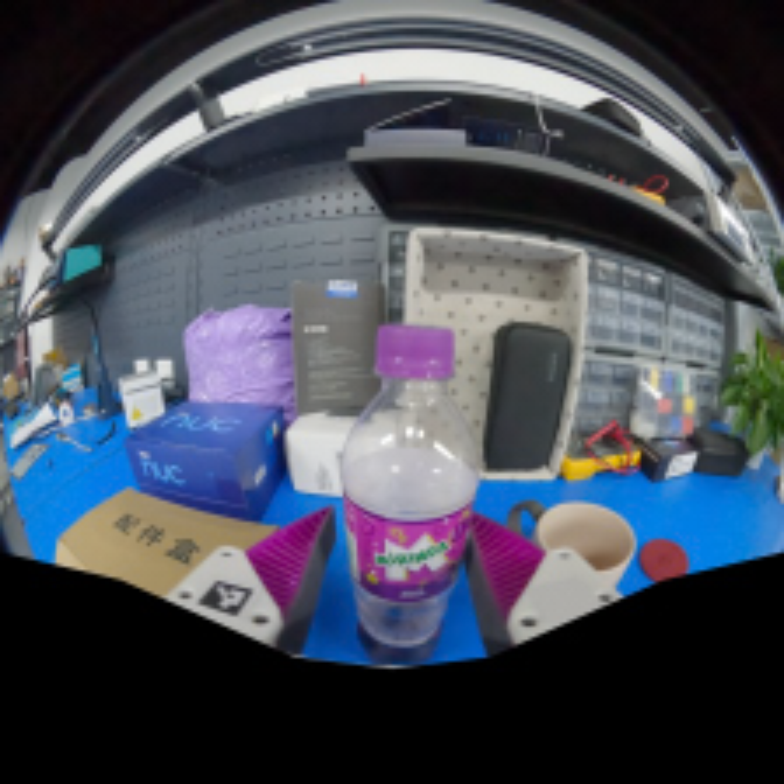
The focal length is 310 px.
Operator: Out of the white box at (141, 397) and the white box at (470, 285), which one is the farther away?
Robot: The white box at (141, 397) is deeper.
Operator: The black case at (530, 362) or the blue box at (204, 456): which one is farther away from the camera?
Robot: The black case is further away.
